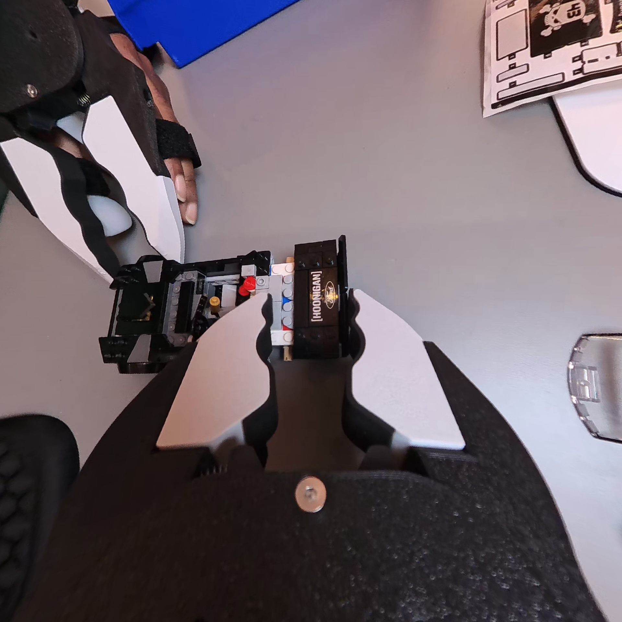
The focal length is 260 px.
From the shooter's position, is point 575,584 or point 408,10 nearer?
point 575,584

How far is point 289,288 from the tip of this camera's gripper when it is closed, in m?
0.014

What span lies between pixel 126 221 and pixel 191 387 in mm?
195

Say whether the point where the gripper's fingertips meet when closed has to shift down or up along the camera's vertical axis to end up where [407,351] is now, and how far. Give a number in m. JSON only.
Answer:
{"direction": "down", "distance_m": 0.022}

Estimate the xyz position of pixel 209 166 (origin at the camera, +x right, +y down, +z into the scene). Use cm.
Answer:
(-8.5, -12.0, 21.7)

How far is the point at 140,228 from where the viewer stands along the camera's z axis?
21.8cm

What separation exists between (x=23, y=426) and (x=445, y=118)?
0.355 metres

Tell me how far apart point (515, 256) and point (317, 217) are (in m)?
0.120

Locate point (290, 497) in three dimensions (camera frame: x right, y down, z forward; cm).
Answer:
(-0.4, 3.5, 4.9)

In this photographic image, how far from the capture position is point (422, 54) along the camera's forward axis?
0.192 meters

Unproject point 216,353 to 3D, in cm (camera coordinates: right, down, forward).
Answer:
(-3.2, 1.4, 8.8)

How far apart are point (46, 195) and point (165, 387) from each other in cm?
16.5

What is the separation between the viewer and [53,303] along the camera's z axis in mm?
221

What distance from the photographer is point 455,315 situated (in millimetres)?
146

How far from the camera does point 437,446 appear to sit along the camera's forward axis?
2.43 inches

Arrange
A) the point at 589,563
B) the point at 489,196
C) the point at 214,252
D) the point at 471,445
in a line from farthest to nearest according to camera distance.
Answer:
the point at 214,252 → the point at 489,196 → the point at 589,563 → the point at 471,445

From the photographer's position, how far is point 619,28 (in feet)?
0.475

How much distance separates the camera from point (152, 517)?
0.152 ft

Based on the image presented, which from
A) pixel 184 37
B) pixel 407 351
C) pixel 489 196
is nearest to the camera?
pixel 407 351

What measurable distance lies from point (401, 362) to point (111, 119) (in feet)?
0.616

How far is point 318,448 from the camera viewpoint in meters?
0.146

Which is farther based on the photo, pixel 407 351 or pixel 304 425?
pixel 304 425

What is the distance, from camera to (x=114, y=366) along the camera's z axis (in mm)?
191

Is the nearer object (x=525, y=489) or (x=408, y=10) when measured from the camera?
(x=525, y=489)

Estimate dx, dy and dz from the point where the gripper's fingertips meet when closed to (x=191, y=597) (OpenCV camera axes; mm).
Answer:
(-17, 50, -106)

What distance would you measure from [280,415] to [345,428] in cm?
8.6

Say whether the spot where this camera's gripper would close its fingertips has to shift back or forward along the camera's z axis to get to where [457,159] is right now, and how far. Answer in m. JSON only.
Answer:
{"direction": "forward", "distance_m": 0.023}
